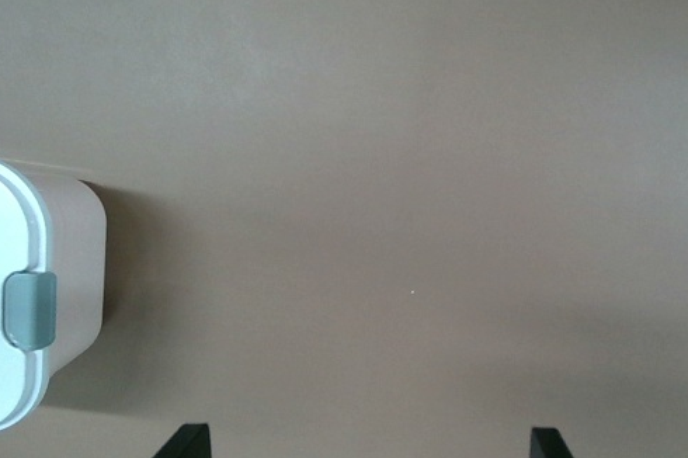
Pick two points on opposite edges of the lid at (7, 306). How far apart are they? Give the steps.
Physical span ≈ 22.5 cm
Endpoints: (7, 167), (7, 426)
Apparent span = 426 - 167 = 259 px
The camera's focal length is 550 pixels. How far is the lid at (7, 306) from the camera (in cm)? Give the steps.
Distance = focal length · physical span / apparent span = 550 · 22.5 / 259 = 47.8 cm
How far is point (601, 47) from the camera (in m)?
0.55
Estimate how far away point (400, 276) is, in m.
0.59
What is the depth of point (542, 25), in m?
0.55
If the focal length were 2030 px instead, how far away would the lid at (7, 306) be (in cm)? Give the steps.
Distance = focal length · physical span / apparent span = 2030 · 22.5 / 259 = 176.4 cm
